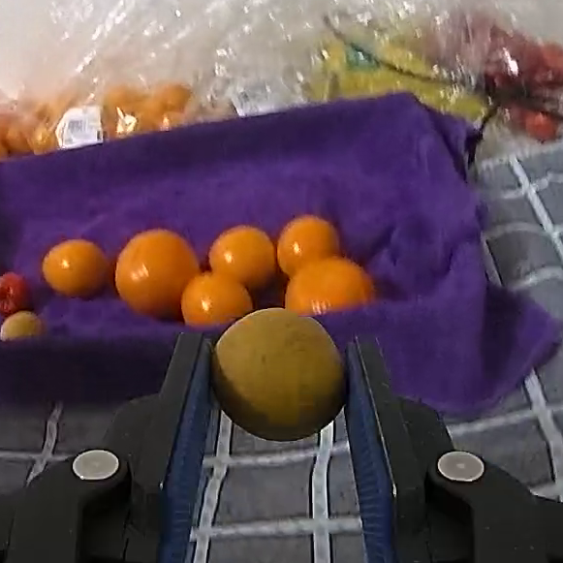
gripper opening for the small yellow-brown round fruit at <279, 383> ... 25 millimeters
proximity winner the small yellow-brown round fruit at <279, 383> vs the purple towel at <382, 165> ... The small yellow-brown round fruit
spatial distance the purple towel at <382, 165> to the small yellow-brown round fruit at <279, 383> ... 280 millimeters
